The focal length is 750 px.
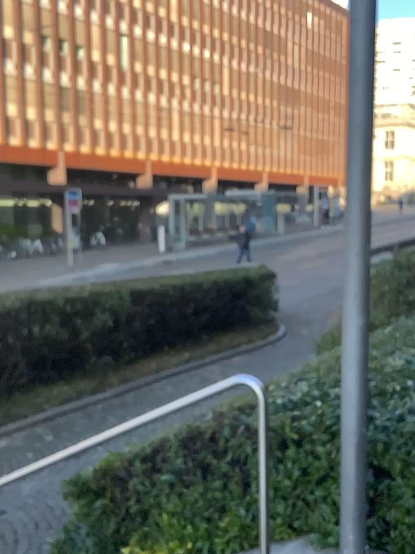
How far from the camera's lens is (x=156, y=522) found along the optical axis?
425 cm

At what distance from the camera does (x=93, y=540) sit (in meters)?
4.59

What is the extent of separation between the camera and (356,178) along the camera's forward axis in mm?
3219

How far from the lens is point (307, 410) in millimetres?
3928

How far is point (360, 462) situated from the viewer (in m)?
3.31

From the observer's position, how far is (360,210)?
3223 millimetres

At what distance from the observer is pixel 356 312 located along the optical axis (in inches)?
130

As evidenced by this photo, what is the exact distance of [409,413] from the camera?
3951mm

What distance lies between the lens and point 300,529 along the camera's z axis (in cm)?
373
